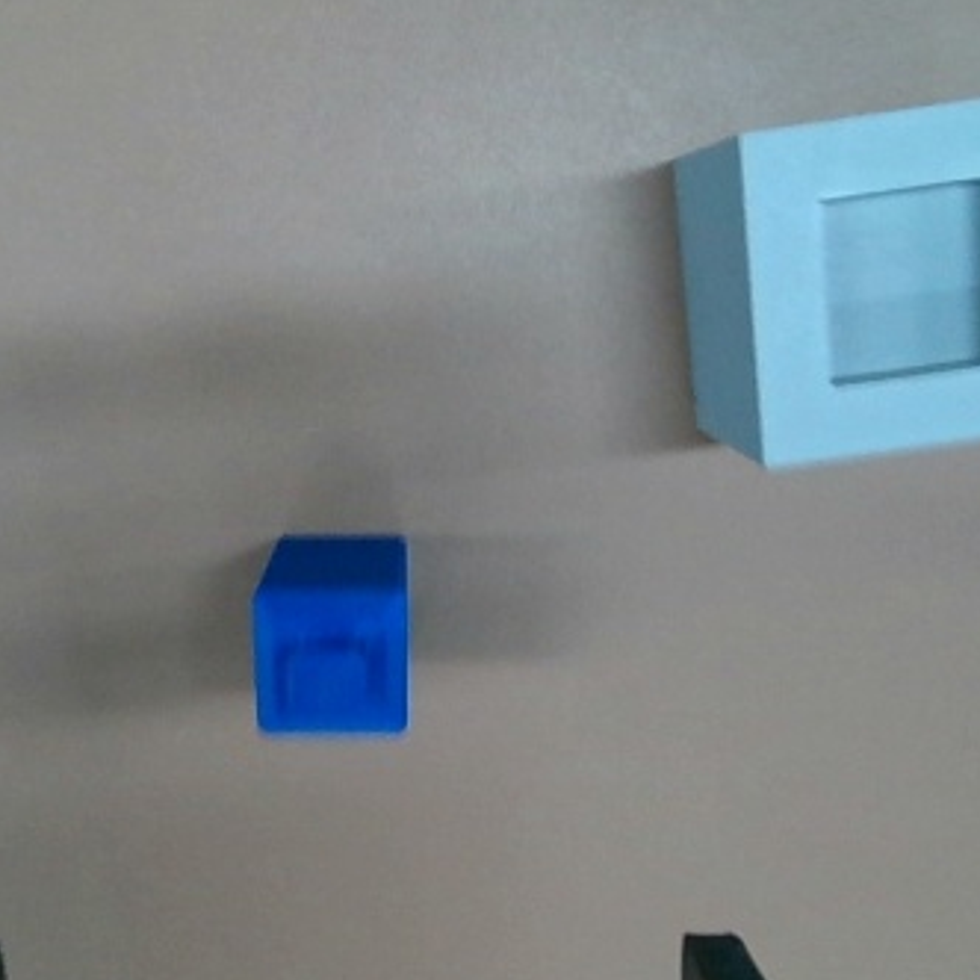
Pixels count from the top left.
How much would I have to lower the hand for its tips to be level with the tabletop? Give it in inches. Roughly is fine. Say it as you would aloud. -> Nine inches.
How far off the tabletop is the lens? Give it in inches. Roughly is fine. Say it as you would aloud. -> Fifteen inches.
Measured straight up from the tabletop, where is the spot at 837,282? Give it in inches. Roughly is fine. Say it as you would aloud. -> Three inches.
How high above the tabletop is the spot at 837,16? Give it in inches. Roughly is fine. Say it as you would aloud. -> Zero inches.
